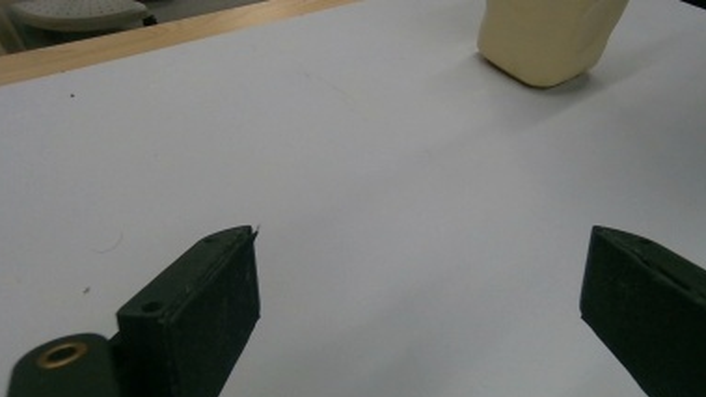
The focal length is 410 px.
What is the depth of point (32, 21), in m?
1.37
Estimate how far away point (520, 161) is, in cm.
25.9
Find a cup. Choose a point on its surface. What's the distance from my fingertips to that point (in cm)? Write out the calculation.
Where the fingertips would meet: pixel (411, 250), depth ≈ 11.4 cm
Cup: pixel (548, 36), depth ≈ 28.2 cm
Ahead = object depth - fingertip depth = 28.2 - 11.4 = 16.8 cm
Right of the fingertips ≈ 11.1 cm
Down from the fingertips ≈ -13.9 cm
Straight-line distance = √(ahead² + right² + down²) = √(16.8² + 11.1² + (-13.9)²) = 24.5 cm
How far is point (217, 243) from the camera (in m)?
0.09
